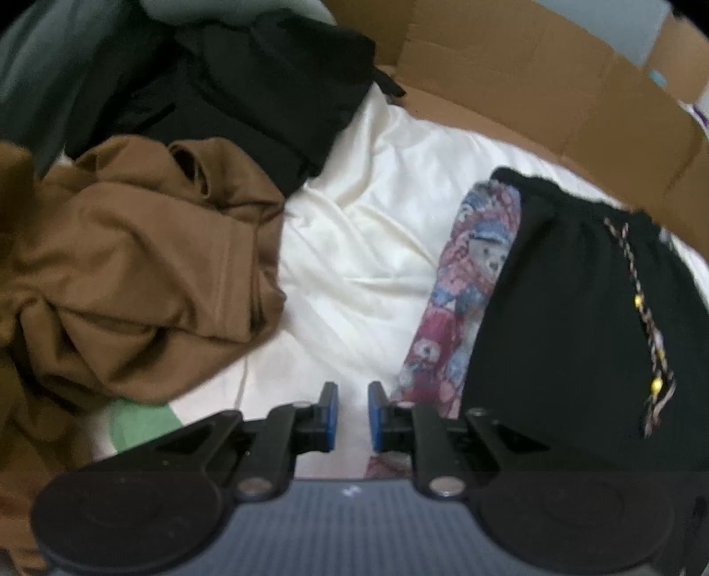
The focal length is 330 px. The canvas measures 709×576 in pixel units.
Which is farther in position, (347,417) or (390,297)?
(390,297)

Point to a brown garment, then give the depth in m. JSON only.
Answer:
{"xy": [142, 266], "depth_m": 0.141}

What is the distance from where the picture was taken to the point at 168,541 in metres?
0.037

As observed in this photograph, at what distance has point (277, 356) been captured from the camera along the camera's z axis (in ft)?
0.556

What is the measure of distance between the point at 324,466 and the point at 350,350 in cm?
6.8

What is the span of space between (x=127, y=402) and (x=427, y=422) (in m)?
0.149

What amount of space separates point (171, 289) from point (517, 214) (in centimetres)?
24.9

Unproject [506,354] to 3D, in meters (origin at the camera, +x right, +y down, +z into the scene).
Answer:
(0.100, 0.028, 0.193)

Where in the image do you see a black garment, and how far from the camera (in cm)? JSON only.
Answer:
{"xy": [576, 319], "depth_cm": 20.5}

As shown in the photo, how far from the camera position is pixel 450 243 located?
0.219 metres

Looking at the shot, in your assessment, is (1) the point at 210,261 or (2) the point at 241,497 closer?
(2) the point at 241,497

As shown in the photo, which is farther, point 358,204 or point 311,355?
point 358,204

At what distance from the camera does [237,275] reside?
0.511ft

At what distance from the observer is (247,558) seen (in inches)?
1.50

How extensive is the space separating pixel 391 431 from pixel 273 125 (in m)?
0.205

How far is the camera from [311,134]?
21.0 centimetres

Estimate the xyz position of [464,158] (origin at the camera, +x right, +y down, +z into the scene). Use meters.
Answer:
(0.117, -0.159, 0.297)

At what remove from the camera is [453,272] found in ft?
0.642

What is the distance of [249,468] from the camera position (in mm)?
65
